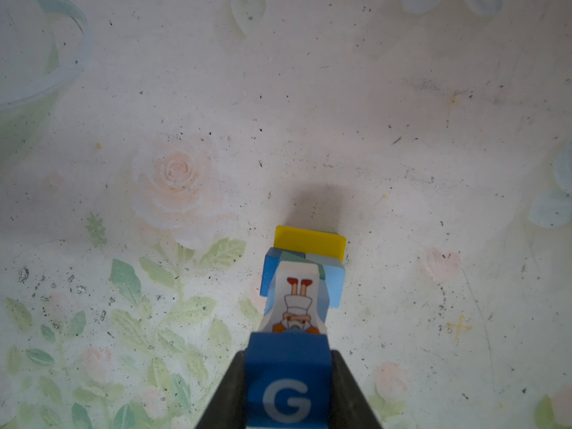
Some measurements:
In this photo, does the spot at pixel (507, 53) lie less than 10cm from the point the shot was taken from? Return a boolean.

False

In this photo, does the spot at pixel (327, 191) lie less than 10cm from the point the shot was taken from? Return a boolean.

False

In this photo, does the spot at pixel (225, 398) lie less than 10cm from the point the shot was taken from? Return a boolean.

True

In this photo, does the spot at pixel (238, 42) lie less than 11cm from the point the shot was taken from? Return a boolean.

False

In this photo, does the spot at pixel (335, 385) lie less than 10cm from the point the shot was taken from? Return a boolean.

True

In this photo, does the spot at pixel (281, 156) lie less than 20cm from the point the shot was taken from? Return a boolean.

False

